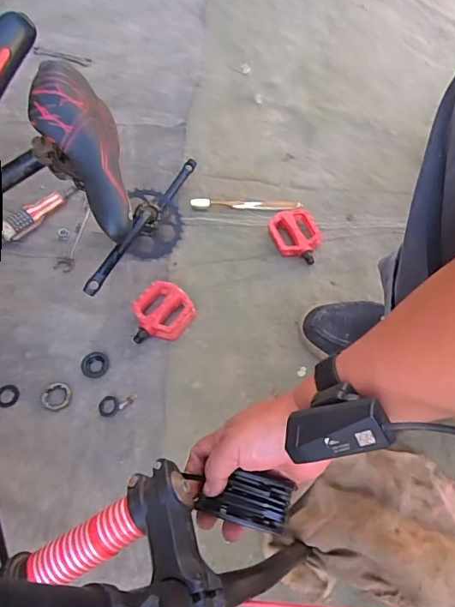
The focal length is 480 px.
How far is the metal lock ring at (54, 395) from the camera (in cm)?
62.7
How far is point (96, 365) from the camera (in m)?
0.646
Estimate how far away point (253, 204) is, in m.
0.782
